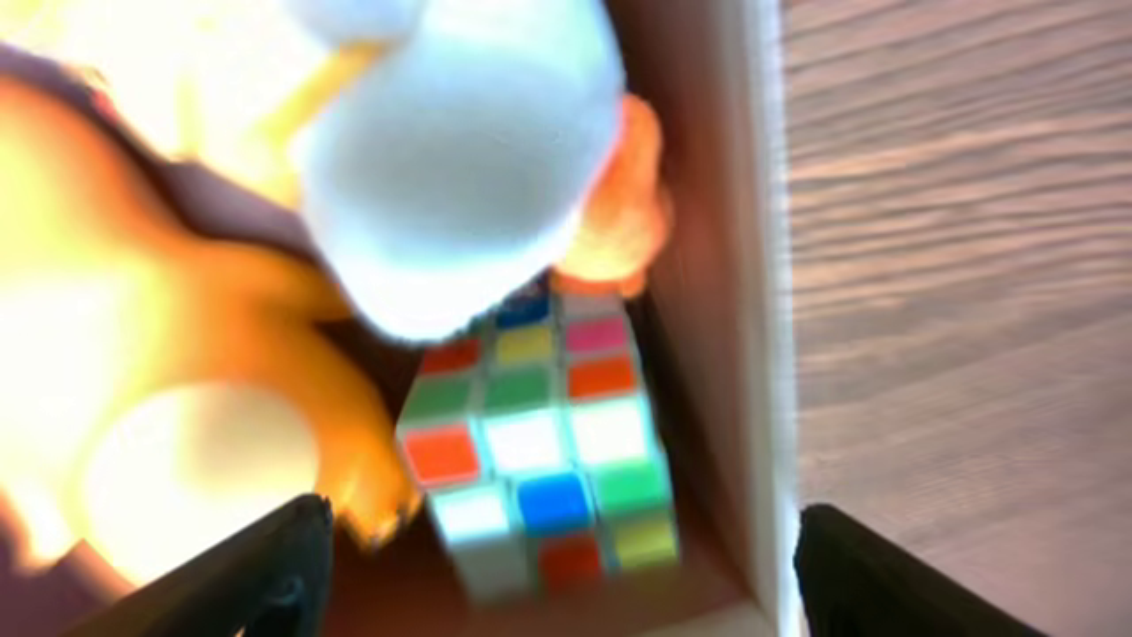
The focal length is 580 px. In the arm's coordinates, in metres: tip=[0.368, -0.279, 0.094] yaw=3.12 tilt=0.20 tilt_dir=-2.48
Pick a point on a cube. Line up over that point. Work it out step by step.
Cube: pixel (540, 443)
Where the gripper would land: (540, 421)
Error right in the picture ≈ 0.000 m
Error up in the picture ≈ -0.006 m
Picture right, in the arm's axes = (cos(yaw), sin(yaw)) = (cos(3.12), sin(3.12)) = (-1.000, 0.022)
Picture up, in the arm's axes = (-sin(yaw), cos(yaw)) = (-0.022, -1.000)
Move = error right * picture right + error up * picture up = 0.000 * (-1.000, 0.022) + (-0.006) * (-0.022, -1.000) = (0.000, 0.006) m
Goal = tip + move = (0.368, -0.279) + (0.000, 0.006) = (0.368, -0.273) m
Distance to move = sqrt(0.000^2 + 0.006^2) = 0.006 m
Lined up before the move (within 0.02 m)? 0.006 < 0.02, so yes
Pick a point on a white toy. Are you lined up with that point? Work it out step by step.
White toy: pixel (462, 160)
Where the gripper would land: (540, 421)
Error right in the picture ≈ -0.014 m
Error up in the picture ≈ 0.057 m
Picture right, in the arm's axes = (cos(yaw), sin(yaw)) = (cos(3.12), sin(3.12)) = (-1.000, 0.022)
Picture up, in the arm's axes = (-sin(yaw), cos(yaw)) = (-0.022, -1.000)
Move = error right * picture right + error up * picture up = -0.014 * (-1.000, 0.022) + 0.057 * (-0.022, -1.000) = (0.013, -0.057) m
Goal = tip + move = (0.368, -0.279) + (0.013, -0.057) = (0.381, -0.336) m
Distance to move = sqrt(0.013^2 + (-0.057)^2) = 0.058 m
Lined up (within 0.02 m)? 0.058 >= 0.02, so no
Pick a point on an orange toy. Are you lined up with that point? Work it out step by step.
Orange toy: pixel (160, 407)
Where the gripper would land: (540, 421)
Error right in the picture ≈ -0.078 m
Error up in the picture ≈ 0.007 m
Picture right, in the arm's axes = (cos(yaw), sin(yaw)) = (cos(3.12), sin(3.12)) = (-1.000, 0.022)
Picture up, in the arm's axes = (-sin(yaw), cos(yaw)) = (-0.022, -1.000)
Move = error right * picture right + error up * picture up = -0.078 * (-1.000, 0.022) + 0.007 * (-0.022, -1.000) = (0.078, -0.009) m
Goal = tip + move = (0.368, -0.279) + (0.078, -0.009) = (0.446, -0.288) m
Distance to move = sqrt(0.078^2 + (-0.009)^2) = 0.079 m
Lined up (within 0.02 m)? 0.079 >= 0.02, so no
